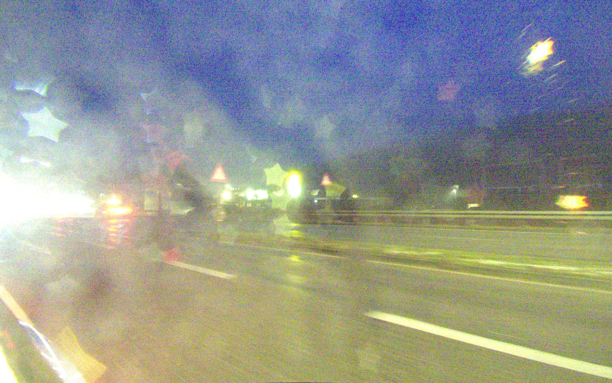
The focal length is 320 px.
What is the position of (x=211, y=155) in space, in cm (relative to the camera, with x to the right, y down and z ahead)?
(-373, -142, 1317)

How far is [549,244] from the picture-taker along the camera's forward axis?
29.7ft

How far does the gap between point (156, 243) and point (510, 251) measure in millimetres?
10644

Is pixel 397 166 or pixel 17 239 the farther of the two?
pixel 397 166

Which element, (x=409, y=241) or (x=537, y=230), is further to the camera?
(x=537, y=230)

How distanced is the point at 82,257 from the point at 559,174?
6552cm

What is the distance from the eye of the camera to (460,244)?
30.9 feet

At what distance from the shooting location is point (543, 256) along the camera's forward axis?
7.15m

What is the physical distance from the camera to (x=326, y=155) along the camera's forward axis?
19.7m

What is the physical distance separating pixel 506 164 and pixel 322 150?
54.4 metres

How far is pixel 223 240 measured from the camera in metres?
11.6

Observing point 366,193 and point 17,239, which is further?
point 366,193

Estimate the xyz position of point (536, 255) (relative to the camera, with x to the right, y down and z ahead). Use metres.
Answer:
(4.83, 1.30, 6.53)

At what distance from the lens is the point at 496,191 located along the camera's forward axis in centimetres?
1889

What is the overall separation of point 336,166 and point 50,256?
14.6 meters

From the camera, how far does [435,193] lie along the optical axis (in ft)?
72.1

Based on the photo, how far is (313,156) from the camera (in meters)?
19.8

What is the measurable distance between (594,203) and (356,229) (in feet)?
43.8

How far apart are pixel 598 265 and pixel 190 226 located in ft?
61.5

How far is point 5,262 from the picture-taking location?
7705 mm

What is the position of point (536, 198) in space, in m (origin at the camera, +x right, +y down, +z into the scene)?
(13.33, 0.45, 18.03)

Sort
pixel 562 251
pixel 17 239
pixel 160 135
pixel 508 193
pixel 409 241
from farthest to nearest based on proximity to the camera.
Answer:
1. pixel 508 193
2. pixel 17 239
3. pixel 409 241
4. pixel 562 251
5. pixel 160 135

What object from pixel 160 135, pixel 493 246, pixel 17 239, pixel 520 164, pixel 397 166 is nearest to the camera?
pixel 160 135
